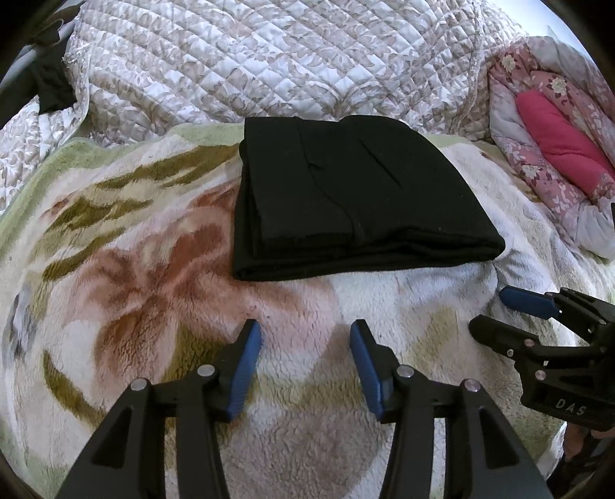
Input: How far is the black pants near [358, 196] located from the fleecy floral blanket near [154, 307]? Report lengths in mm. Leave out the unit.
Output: 157
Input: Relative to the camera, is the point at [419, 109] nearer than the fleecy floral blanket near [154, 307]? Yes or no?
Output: No
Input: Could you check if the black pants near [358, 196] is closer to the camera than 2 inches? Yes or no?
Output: No
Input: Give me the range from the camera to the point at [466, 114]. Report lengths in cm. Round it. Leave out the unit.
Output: 35
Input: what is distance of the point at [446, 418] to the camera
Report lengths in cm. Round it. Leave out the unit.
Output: 6
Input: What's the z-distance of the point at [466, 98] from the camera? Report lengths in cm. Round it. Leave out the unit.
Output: 31
